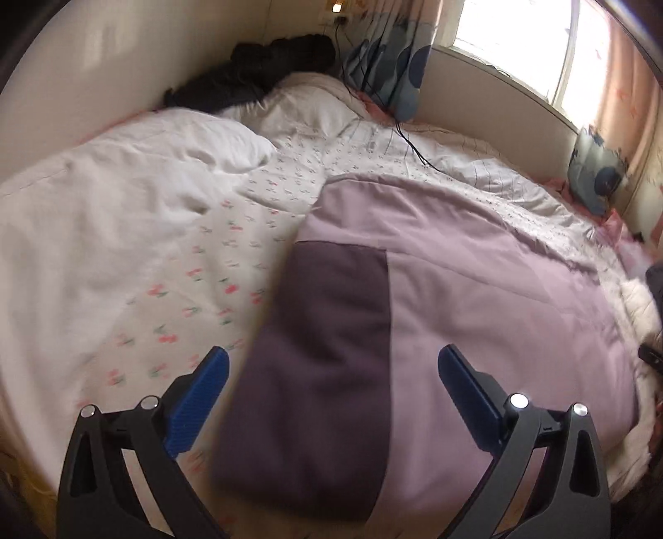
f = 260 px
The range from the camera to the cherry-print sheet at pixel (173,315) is 0.176 m.
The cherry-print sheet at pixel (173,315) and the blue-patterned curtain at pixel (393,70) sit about 1.043 m from each other.
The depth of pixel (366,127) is 0.699 m.
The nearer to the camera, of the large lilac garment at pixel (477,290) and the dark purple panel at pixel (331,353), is the dark purple panel.
